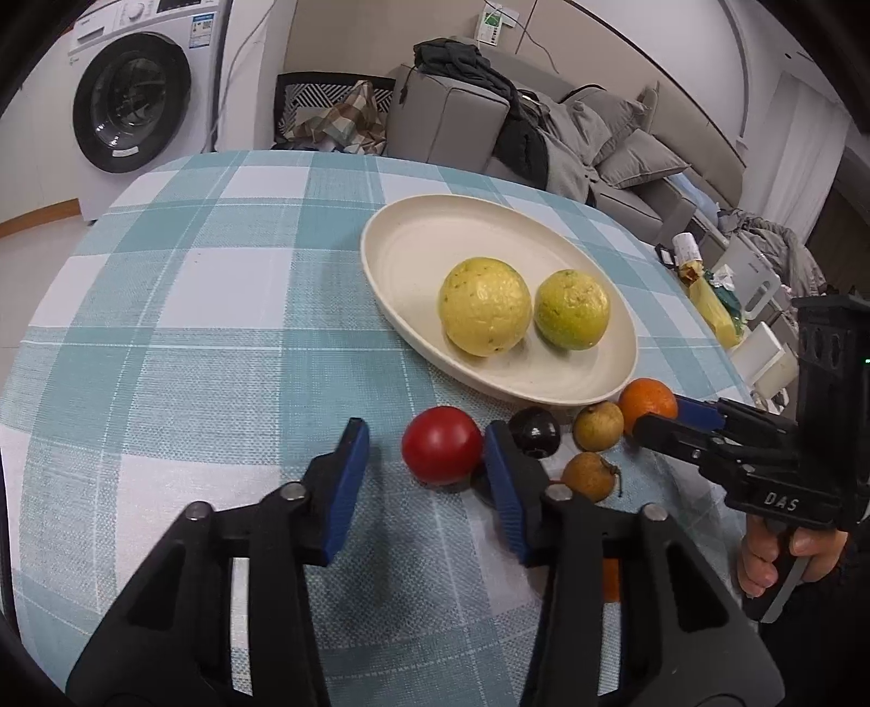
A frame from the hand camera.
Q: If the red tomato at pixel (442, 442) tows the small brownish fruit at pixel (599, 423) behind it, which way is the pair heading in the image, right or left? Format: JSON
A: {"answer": "left"}
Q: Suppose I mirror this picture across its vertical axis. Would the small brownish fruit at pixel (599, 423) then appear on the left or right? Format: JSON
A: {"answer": "left"}
